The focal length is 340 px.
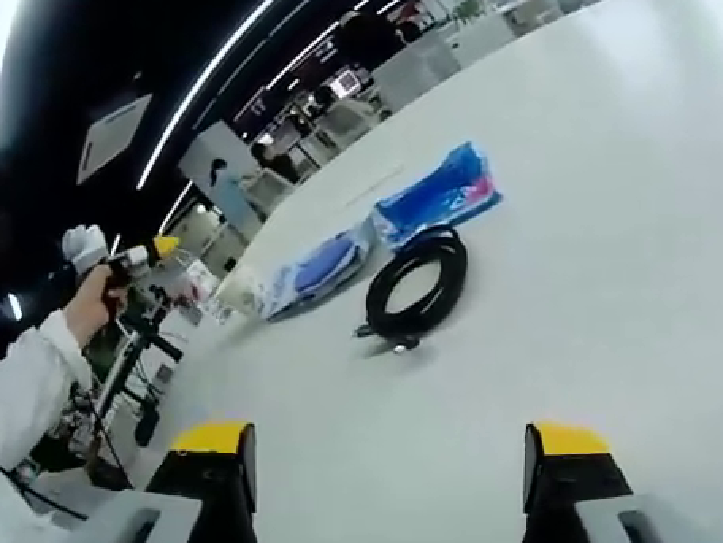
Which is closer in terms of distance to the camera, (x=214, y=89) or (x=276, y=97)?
(x=276, y=97)

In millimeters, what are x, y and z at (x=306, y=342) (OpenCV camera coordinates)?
(-60, 77, 357)

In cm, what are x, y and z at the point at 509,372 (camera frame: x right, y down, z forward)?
(8.0, 5.5, 16.5)

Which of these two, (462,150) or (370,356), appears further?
(462,150)

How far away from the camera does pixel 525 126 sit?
0.34 meters

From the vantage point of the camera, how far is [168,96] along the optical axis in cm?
340.3

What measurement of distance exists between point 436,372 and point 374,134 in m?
0.94

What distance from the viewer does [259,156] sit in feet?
10.62

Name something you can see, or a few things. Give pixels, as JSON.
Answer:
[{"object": "coiled black cable", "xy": [416, 284]}]

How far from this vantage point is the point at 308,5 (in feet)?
14.30

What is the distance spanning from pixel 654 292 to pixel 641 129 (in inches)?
7.06

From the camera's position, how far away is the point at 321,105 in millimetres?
2713

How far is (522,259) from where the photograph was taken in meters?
0.21

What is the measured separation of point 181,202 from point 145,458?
5.54 metres

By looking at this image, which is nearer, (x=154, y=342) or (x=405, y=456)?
(x=405, y=456)

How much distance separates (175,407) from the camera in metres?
0.57

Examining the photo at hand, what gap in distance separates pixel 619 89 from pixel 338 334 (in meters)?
0.41

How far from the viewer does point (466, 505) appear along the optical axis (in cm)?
12.6
